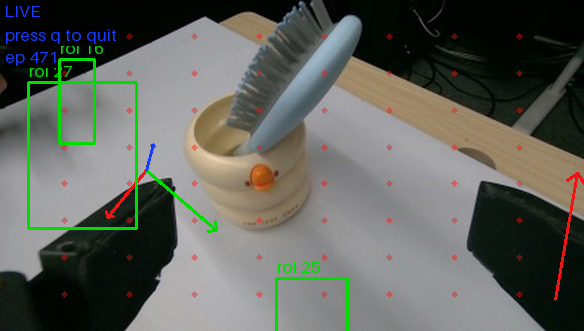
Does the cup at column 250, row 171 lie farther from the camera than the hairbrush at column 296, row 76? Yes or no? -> yes
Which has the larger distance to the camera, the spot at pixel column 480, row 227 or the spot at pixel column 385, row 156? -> spot at pixel column 385, row 156
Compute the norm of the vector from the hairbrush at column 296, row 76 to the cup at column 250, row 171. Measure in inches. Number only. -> 3.8
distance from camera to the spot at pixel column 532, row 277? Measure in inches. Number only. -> 2.7
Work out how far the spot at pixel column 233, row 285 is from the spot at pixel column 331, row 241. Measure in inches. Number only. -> 3.8
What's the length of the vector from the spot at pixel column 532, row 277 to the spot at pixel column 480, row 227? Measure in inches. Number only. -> 0.7
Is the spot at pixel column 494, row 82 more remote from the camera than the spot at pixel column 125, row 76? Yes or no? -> yes
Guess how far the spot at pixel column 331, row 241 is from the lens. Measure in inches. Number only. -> 10.9
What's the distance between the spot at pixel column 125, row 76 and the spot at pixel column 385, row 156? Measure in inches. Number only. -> 17.1
